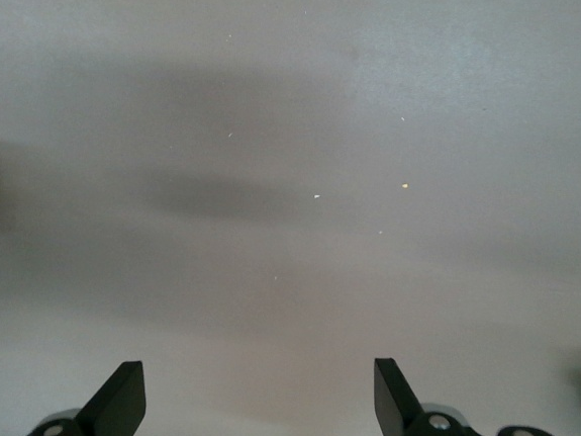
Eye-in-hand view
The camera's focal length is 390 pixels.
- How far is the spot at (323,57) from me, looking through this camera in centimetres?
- ~33.3cm
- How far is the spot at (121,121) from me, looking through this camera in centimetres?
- ~35.9cm
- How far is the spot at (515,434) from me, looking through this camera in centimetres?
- ~9.7cm
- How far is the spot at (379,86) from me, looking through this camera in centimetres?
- ~33.9cm
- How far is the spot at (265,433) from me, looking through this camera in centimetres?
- ~48.0cm
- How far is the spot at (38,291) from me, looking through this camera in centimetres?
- ~42.7cm
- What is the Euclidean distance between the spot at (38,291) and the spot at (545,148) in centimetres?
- ~53.3cm
